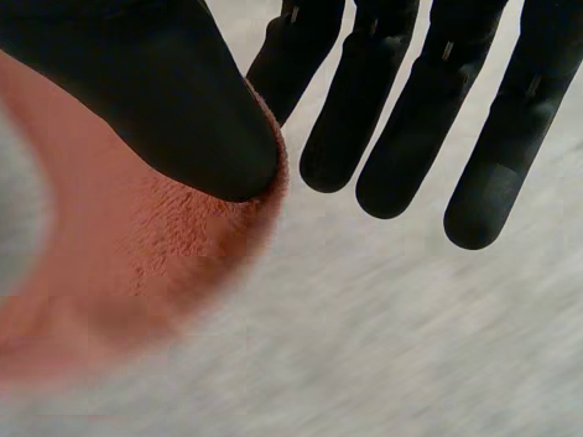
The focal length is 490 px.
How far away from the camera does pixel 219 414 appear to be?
1.687 ft

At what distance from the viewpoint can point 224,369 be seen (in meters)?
0.52

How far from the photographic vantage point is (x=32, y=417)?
49.8 centimetres

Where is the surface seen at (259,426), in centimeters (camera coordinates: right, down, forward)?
(-3.4, 22.3, 51.7)

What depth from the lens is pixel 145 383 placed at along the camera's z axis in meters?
0.51

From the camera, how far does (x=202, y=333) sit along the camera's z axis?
0.52 m

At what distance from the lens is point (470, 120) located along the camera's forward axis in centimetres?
53.3

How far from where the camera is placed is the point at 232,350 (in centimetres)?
51.8

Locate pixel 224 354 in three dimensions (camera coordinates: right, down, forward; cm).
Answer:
(-7.0, 14.4, 51.7)

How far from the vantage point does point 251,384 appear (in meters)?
0.52

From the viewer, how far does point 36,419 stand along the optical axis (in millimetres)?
498
